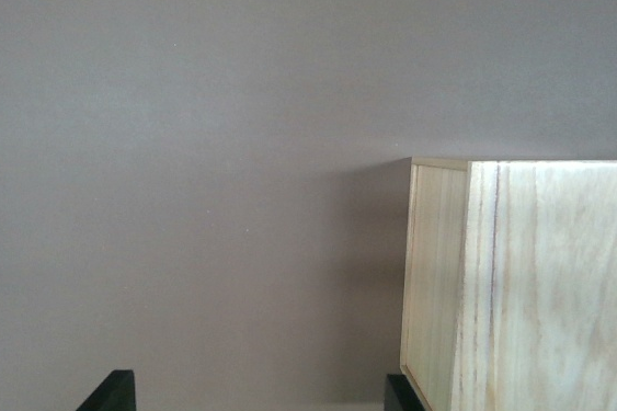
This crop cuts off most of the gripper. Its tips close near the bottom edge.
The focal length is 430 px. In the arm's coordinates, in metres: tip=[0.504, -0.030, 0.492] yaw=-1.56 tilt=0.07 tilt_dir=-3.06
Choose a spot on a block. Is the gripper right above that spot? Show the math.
Block: pixel (518, 331)
Going straight down, the gripper lands at: (279, 226)
Gap right in the image: about 0.268 m
Gap up in the image: about -0.095 m
Image right, in the arm's axes = (cos(yaw), sin(yaw)) = (cos(-1.56), sin(-1.56)) = (0.011, -1.000)
Image up, in the arm's axes = (-sin(yaw), cos(yaw)) = (1.000, 0.011)
Move = gap right * image right + gap up * image up = 0.268 * (0.011, -1.000) + (-0.095) * (1.000, 0.011) = (-0.092, -0.269) m
Target = tip + move = (0.504, -0.030) + (-0.092, -0.269) = (0.412, -0.299) m
Length of the move = sqrt((-0.092)^2 + (-0.269)^2) = 0.284 m
Lined up (within 0.02 m)? 0.284 >= 0.02, so no
